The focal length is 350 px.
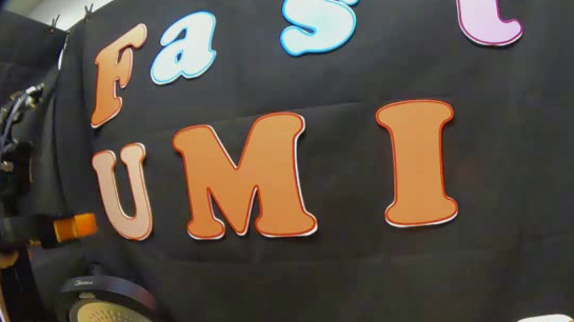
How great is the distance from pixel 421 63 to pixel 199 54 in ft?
1.917

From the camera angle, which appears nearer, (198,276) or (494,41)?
(494,41)

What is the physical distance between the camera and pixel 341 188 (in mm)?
734

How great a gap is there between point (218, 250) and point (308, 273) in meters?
0.249

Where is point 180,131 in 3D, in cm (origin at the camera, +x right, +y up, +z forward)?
(-29.4, 9.1, 86.9)

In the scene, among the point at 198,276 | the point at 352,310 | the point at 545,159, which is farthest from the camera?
the point at 198,276

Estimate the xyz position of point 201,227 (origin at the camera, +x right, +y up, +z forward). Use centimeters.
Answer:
(-23.7, -18.4, 85.8)

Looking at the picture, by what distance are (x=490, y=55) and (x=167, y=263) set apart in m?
1.056

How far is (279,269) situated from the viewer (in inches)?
31.18

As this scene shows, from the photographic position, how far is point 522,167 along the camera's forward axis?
0.598 m

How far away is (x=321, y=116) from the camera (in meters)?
0.741

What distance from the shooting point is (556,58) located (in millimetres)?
566

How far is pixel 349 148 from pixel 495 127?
330mm

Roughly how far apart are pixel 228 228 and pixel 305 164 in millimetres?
277

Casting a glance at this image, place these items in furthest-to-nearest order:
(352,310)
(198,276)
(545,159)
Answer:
(198,276)
(352,310)
(545,159)

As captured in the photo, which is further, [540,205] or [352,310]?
[352,310]

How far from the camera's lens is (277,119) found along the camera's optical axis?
0.773 metres

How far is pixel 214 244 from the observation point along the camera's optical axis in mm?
852

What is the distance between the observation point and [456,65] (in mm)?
651

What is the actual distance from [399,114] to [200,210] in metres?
0.559

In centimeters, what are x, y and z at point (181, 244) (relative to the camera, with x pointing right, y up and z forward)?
(-31.6, -24.2, 89.3)

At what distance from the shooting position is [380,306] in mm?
714

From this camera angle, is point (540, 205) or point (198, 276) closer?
point (540, 205)
